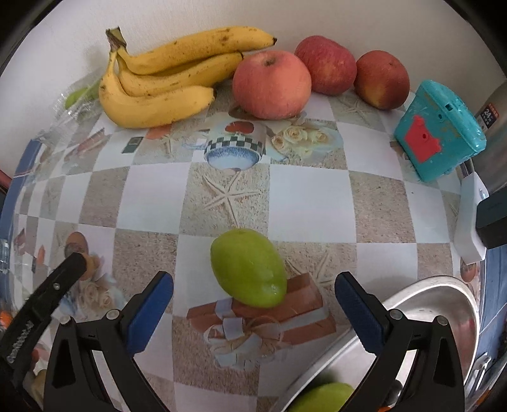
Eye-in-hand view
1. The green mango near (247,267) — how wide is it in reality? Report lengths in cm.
3.8cm
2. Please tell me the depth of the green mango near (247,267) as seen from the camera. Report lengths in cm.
Estimated at 9.9cm.
